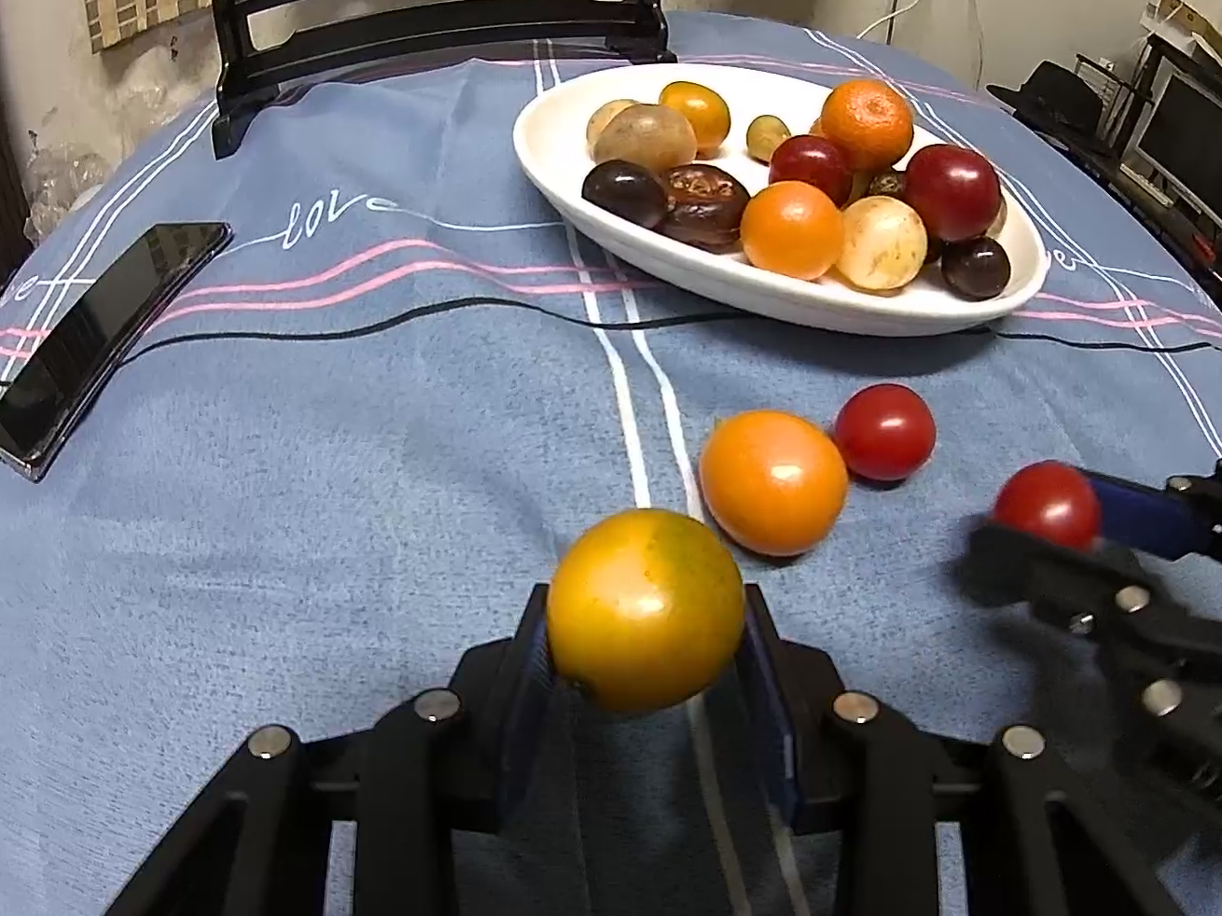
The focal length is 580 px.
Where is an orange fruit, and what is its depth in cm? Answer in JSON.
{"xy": [772, 482], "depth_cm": 12.7}
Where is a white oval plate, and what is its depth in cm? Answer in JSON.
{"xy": [549, 139], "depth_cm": 23.5}
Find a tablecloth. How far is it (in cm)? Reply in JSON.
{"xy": [317, 513], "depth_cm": 13.7}
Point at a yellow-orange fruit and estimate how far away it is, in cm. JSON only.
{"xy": [644, 609], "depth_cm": 9.3}
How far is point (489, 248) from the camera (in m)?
0.215
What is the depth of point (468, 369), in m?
0.169
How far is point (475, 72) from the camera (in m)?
0.356
